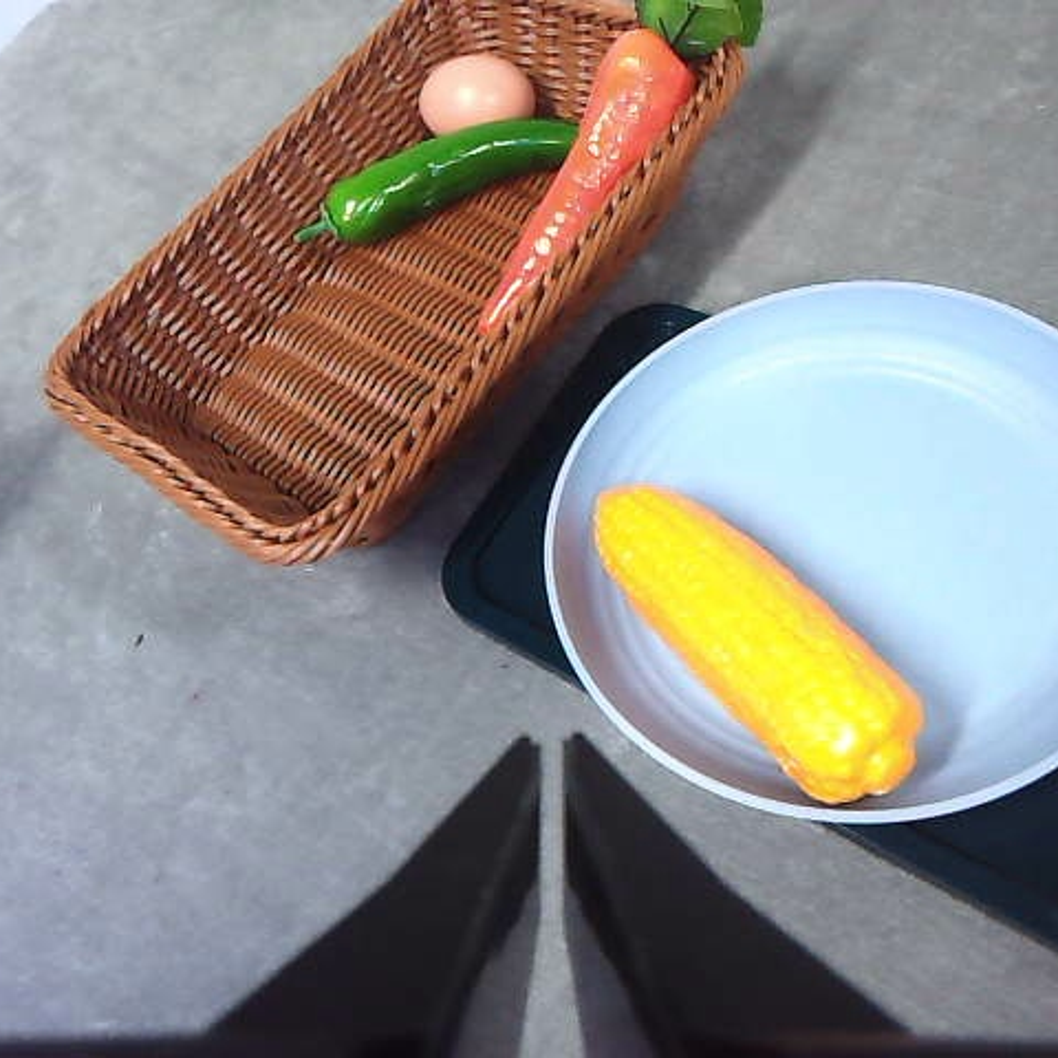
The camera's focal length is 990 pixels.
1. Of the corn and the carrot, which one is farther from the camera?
The carrot
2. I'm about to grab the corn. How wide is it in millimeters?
44 mm
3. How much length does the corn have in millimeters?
136 mm
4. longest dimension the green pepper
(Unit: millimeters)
141 mm
